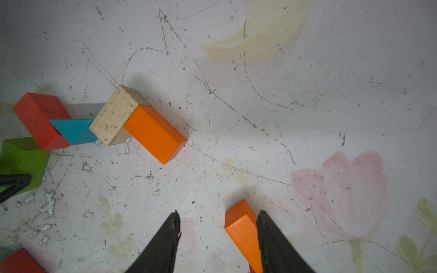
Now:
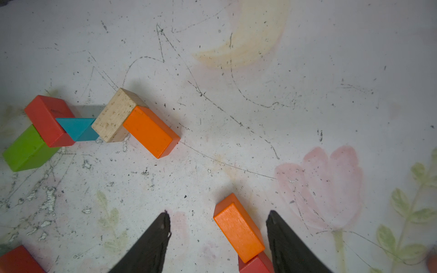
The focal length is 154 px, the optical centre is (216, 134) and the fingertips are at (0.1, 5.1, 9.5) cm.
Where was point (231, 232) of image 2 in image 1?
[243, 243]
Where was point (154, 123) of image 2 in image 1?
[159, 125]
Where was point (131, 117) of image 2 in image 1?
[133, 118]
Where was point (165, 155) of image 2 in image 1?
[171, 159]
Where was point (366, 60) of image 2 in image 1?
[400, 54]
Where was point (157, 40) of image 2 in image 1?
[160, 29]
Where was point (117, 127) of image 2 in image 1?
[117, 130]
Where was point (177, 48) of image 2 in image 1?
[183, 38]
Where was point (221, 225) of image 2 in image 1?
[233, 235]
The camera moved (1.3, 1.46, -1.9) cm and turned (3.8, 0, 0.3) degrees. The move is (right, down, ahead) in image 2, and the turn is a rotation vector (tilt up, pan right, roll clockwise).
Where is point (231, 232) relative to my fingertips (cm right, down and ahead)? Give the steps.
Match in image 1: (243, 243)
Lens distortion: small
With the camera's turn undone = (243, 243) rotated by (-3.8, 0, -0.3) degrees = (245, 259)
Shift in y = 259 - 232 = 27 px
Pixels from centre = 259 - 134 = 125 px
Depth = (focal length * move down - pixels from centre * move ahead) / shift = (154 * 1.46 - 125 * (-1.9)) / 27 = (224.84 - (-237.5)) / 27 = 462.34 / 27 = 17.1 cm
Right of the camera: about 1.6 cm
Down from the camera: about 10.2 cm
From the fingertips = (right, down, depth) - fingertips = (1.6, 10.2, 17.1) - (0.1, 5.1, 9.5) = (1.5, 5.1, 7.6) cm
Is that point where the fingertips would close? no
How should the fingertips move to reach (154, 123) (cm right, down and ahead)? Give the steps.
Match in image 1: (159, 125)
Lens distortion: small
With the camera's turn undone = (159, 125) rotated by (-3.8, 0, -0.3) degrees = (159, 136)
Shift in y = 136 - 123 = 13 px
Pixels from centre = 136 - 134 = 2 px
Depth = (focal length * move down - pixels from centre * move ahead) / shift = (154 * 1.46 - 2 * (-1.9)) / 13 = (224.84 - (-3.8)) / 13 = 228.64 / 13 = 17.6 cm
Right of the camera = (x - centre x) * depth / focal length = (154 - 216) * 17.6 / 154 = -7.1 cm
Down from the camera = (y - centre y) * depth / focal length = (123 - 134) * 17.6 / 154 = -1.3 cm
From the fingertips = (right, down, depth) - fingertips = (-7.1, -1.3, 17.6) - (0.1, 5.1, 9.5) = (-7.2, -6.4, 8.1) cm
Is that point where the fingertips would close? no
